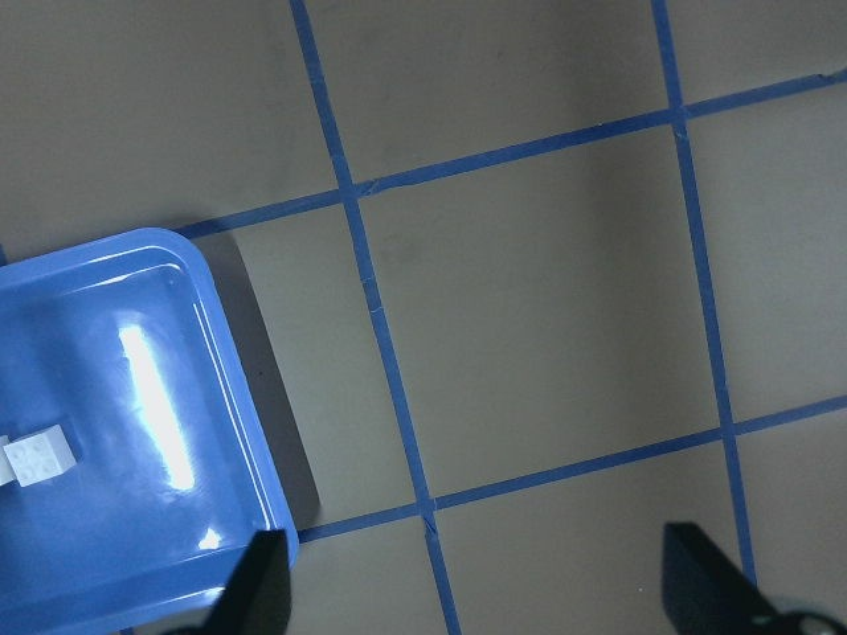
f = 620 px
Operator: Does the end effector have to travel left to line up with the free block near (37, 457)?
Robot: Yes.
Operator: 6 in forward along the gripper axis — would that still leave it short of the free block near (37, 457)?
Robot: Yes.
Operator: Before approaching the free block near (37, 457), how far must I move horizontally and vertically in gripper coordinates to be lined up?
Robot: Left: 11.1 in, then down: 2.7 in.
